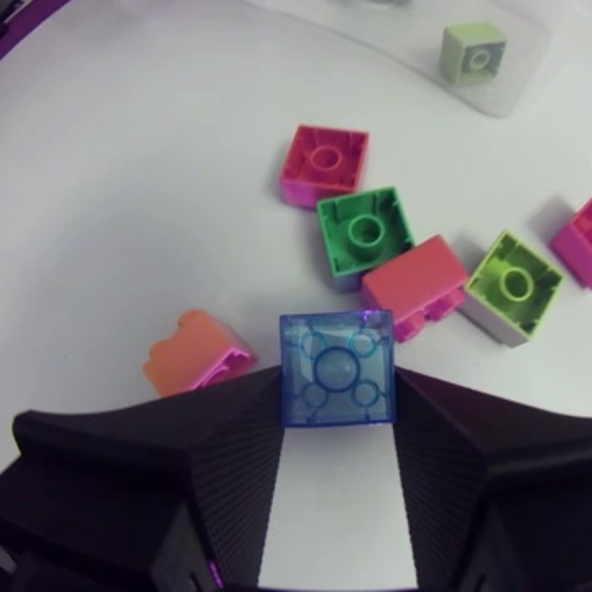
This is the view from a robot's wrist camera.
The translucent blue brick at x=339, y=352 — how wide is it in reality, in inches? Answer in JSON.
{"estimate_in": 1.2}

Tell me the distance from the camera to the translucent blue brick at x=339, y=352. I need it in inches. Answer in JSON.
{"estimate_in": 3.8}

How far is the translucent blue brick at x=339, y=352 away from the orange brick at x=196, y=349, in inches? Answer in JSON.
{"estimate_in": 2.0}

